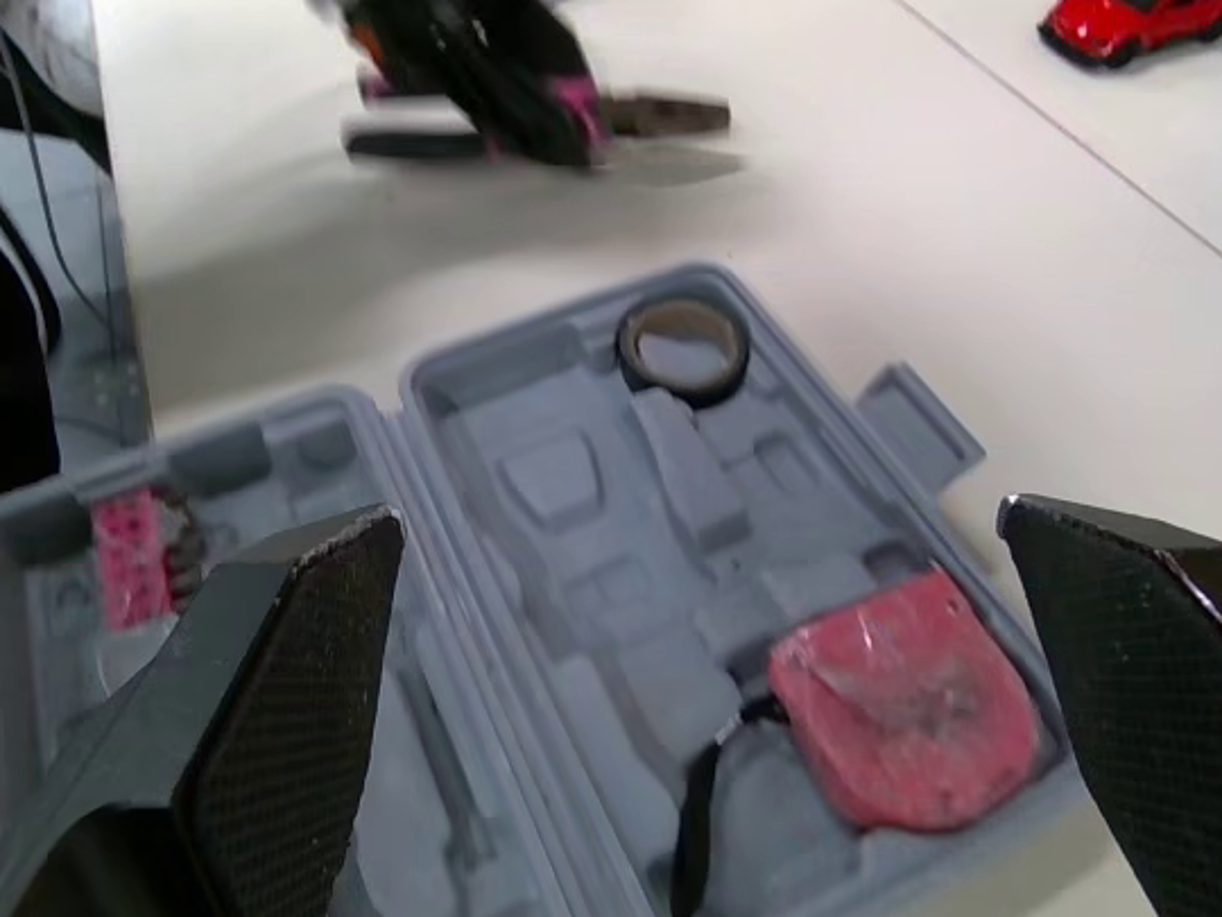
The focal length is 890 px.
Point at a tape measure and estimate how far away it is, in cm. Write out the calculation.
Pixel: (899, 693)
Endpoints: (783, 641), (861, 829)
Size in the image = sqrt((861 - 783)**2 + (829 - 641)**2) = 204 px
Real size ~ 4.7 cm
Depth = focal length * real size / size in the image = 890 * 4.7 / 204 = 20.5 cm
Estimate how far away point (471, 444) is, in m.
0.280
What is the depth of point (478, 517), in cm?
26.1
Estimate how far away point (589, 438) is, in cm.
28.1
